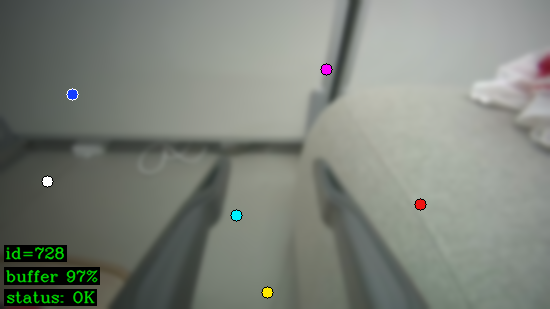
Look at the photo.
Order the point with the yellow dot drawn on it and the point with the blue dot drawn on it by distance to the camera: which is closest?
The point with the yellow dot drawn on it
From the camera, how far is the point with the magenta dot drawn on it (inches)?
21.2 inches
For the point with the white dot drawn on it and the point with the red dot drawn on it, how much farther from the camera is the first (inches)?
17.7 inches
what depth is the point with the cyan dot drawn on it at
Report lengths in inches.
20.6 inches
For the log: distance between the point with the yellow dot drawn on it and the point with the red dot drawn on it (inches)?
14.3 inches
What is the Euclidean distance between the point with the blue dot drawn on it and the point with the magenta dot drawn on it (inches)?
27.0 inches
